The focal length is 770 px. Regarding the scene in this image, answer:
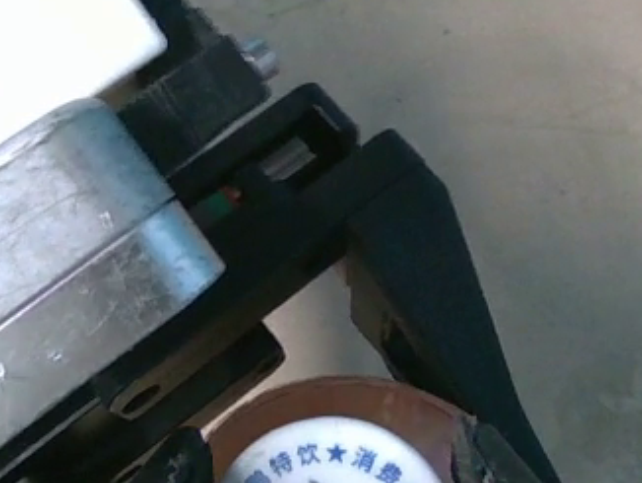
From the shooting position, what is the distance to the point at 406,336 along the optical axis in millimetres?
138

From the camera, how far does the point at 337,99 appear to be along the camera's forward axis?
1.110ft

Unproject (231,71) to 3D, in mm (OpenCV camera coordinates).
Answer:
(-10, -19, 86)

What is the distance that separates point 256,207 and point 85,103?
62 mm

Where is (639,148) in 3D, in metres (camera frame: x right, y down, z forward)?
(0.130, -0.038, 0.313)

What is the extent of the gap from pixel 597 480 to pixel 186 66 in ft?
0.74

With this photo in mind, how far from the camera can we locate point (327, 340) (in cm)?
29.0

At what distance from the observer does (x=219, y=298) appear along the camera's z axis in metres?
0.13

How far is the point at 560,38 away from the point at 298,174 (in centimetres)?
23.7

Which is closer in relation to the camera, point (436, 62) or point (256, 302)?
point (256, 302)

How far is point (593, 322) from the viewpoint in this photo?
283 millimetres

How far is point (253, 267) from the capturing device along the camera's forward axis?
132mm

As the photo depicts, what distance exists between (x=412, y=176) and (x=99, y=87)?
0.220 ft

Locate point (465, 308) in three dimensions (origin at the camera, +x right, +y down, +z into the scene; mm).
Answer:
(25, 12, 136)

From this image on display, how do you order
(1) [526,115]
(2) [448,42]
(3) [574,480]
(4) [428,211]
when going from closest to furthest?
(4) [428,211] < (3) [574,480] < (1) [526,115] < (2) [448,42]

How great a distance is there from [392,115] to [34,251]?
10.69 inches

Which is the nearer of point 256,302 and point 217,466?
point 217,466

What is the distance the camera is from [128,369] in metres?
0.13

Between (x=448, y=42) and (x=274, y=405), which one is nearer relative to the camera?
(x=274, y=405)

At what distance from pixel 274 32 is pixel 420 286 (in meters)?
0.25

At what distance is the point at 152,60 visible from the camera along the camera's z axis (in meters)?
0.09

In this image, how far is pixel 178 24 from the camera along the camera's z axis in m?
0.09

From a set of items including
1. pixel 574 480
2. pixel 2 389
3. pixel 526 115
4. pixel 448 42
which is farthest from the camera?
pixel 448 42
